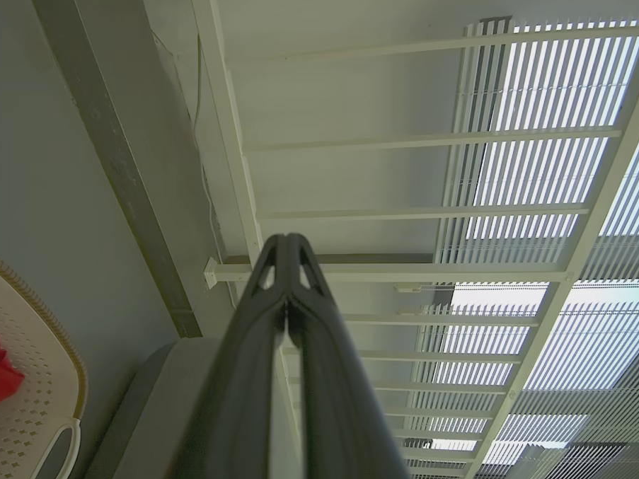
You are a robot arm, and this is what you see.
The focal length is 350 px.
The spot at pixel (63,92) is at a depth of 52.5 centimetres.
Relative to the camera, the spot at pixel (415,321) sits at a depth of 110.4 centimetres.
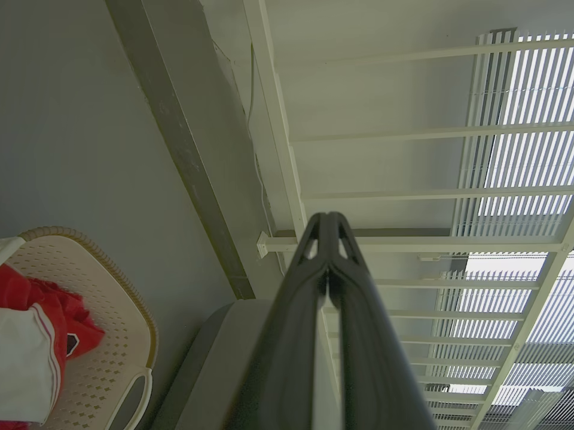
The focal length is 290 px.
The spot at pixel (241,24) is at a depth of 75.9 centimetres.
Relative to the camera, the spot at pixel (447,129) sits at a depth of 67.7 centimetres.
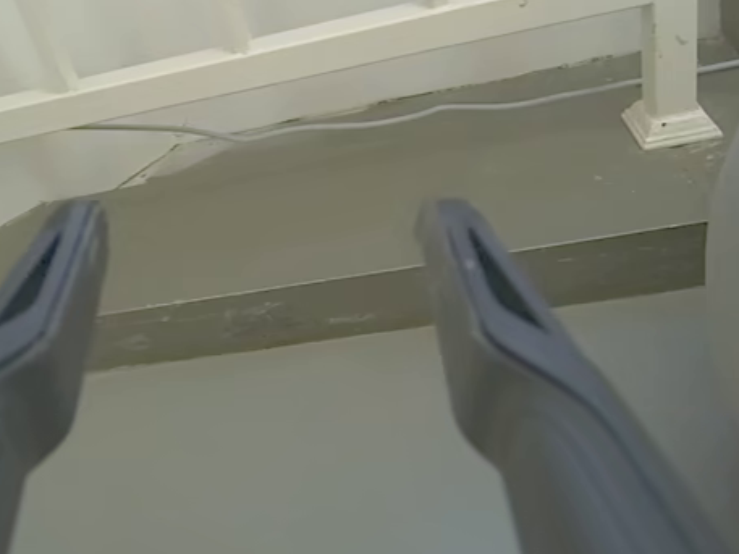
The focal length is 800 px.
The spot at pixel (55,144) is at a depth of 94.7 centimetres.
Relative to the camera, the spot at pixel (259,214) sits at a depth of 83.1 centimetres.
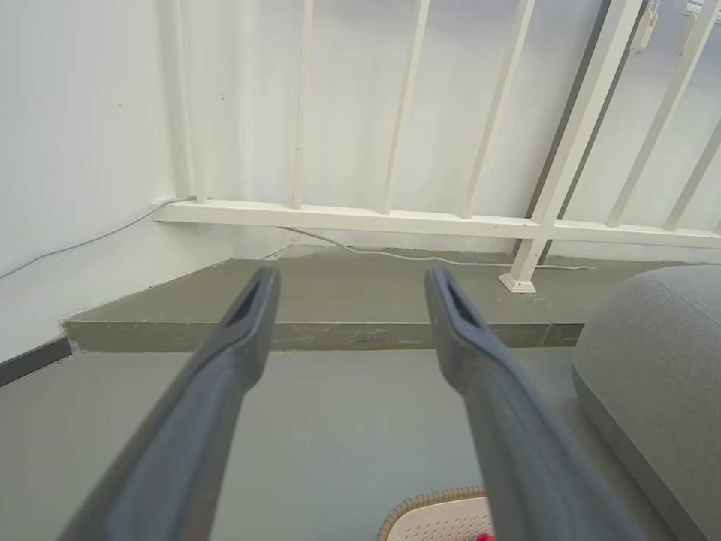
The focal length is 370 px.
The spot at pixel (666,482) is at a depth of 49.5 centimetres.
Relative to the camera, the spot at pixel (680,355) sits at a depth of 49.1 centimetres.
